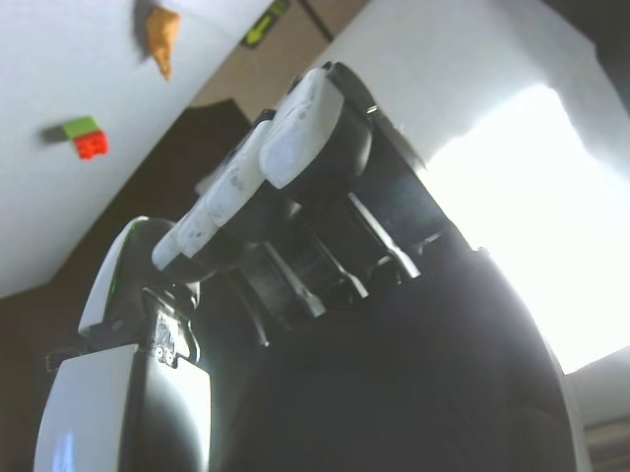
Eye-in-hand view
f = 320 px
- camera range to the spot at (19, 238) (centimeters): 46.5
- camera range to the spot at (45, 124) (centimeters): 33.5
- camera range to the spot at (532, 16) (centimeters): 45.3
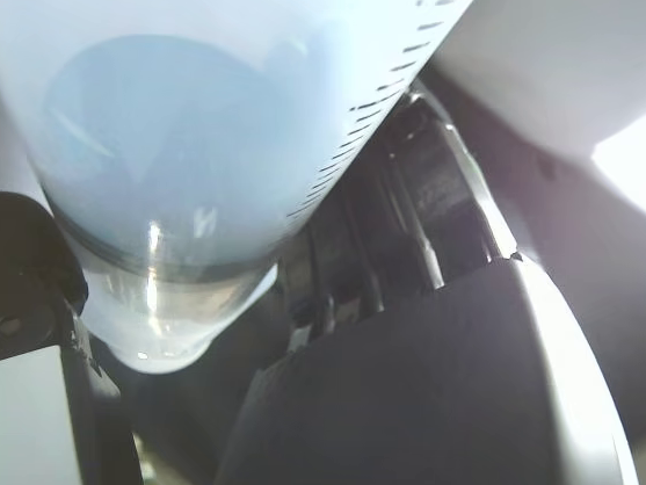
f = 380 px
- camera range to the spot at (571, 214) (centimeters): 58.8
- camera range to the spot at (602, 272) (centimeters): 63.2
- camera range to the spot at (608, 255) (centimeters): 60.6
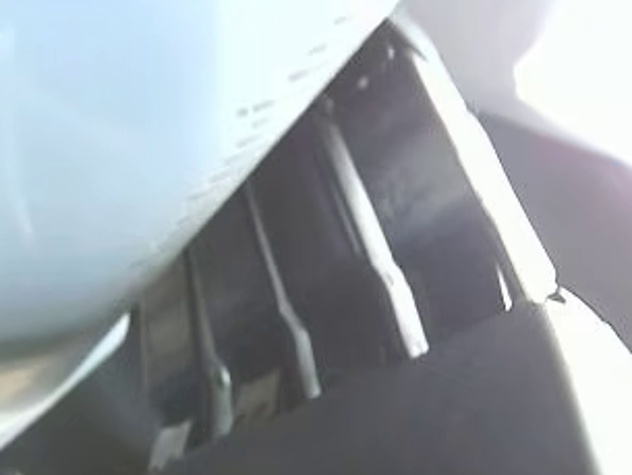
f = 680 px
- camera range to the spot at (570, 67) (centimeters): 52.1
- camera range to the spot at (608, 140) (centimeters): 55.9
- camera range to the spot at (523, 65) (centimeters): 52.9
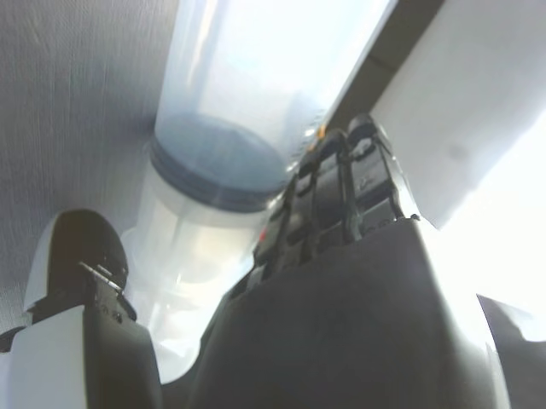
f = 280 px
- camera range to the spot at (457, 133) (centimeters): 51.3
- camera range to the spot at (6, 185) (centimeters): 10.7
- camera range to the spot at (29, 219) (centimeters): 12.3
